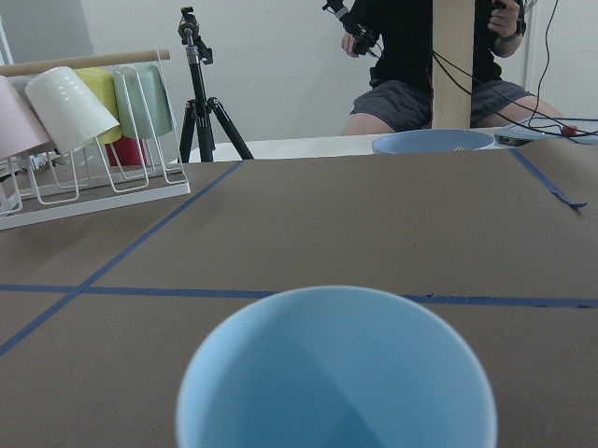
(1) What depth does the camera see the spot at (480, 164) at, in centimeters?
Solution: Approximately 54.7 centimetres
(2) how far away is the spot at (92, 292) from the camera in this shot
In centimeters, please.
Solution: Approximately 33.6 centimetres
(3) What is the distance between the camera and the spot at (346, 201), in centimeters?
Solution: Approximately 47.2 centimetres
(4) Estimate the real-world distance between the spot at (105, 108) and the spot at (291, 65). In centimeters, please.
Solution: Approximately 205.8 centimetres
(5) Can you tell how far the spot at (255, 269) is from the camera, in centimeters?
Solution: Approximately 34.6 centimetres
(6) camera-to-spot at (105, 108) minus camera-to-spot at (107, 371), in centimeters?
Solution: Approximately 26.7 centimetres
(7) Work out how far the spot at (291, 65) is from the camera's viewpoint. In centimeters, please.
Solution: Approximately 242.0 centimetres
